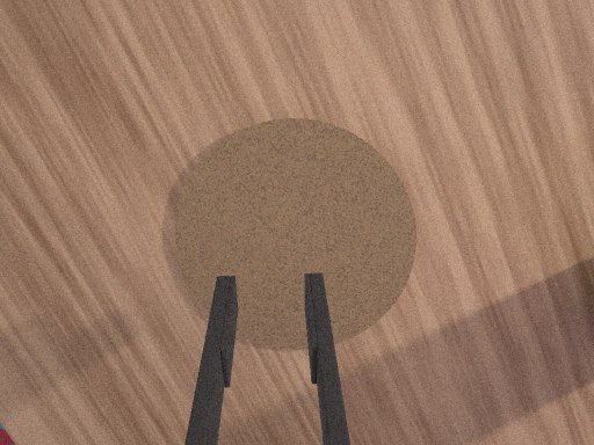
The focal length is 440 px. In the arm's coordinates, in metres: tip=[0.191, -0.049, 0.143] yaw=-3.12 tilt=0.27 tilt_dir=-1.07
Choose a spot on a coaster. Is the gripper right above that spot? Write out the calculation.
Coaster: pixel (296, 226)
Spot straight below the gripper: (285, 246)
Gap right in the image ≈ 0.004 m
Gap up in the image ≈ 0.009 m
Image right, in the arm's axes = (cos(yaw), sin(yaw)) = (cos(-3.12), sin(-3.12)) = (-1.000, -0.022)
Image up, in the arm's axes = (-sin(yaw), cos(yaw)) = (0.022, -1.000)
Move = gap right × image right + gap up × image up = 0.004 × (-1.000, -0.022) + 0.009 × (0.022, -1.000) = (-0.004, -0.009) m
Goal = tip + move = (0.191, -0.049) + (-0.004, -0.009) = (0.187, -0.058) m
Length of the move = √((-0.004)² + (-0.009)²) = 0.010 m
Lined up (within 0.02 m)? 0.010 < 0.02, so yes
